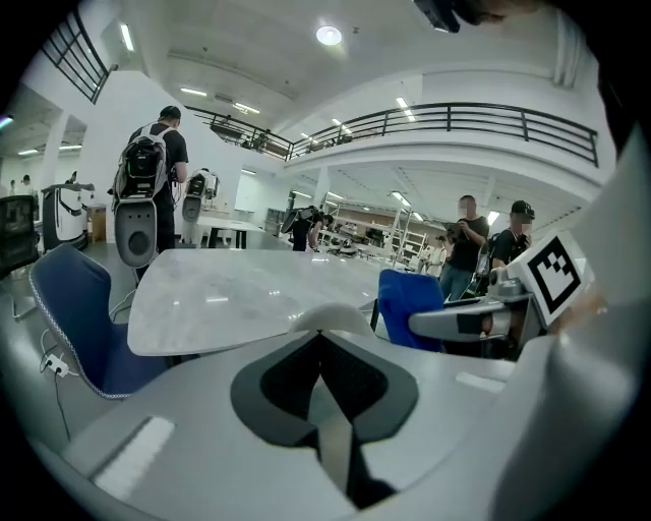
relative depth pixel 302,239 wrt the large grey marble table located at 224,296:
2.093 meters.
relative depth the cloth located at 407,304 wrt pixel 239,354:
0.084 meters.
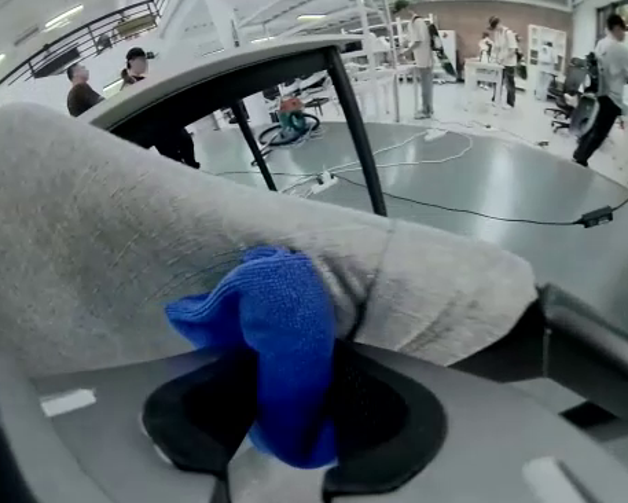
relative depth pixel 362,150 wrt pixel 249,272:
0.461 meters.
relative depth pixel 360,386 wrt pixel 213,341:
-0.026 meters.
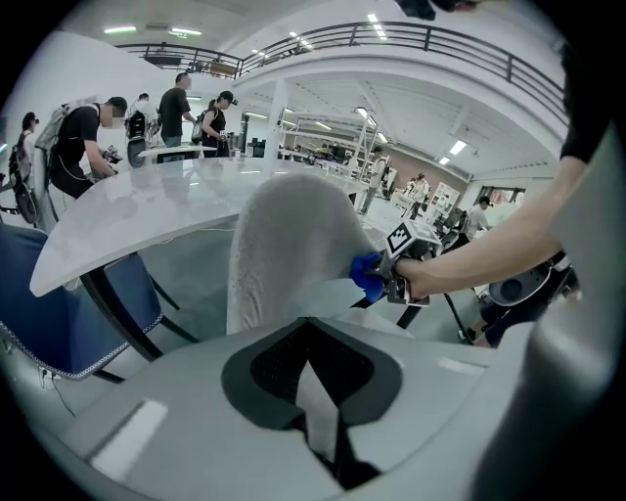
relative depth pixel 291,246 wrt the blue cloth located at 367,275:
-0.132 meters.
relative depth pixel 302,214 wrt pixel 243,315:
0.102 meters.
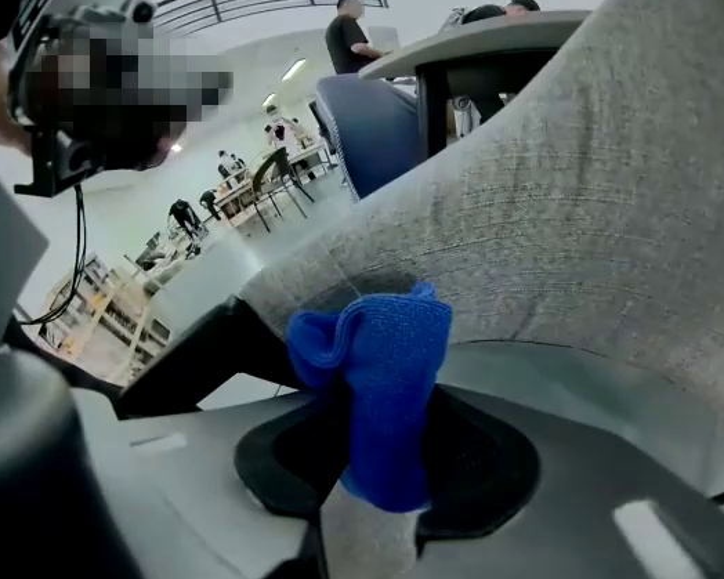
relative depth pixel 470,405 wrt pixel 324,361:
-0.029 meters.
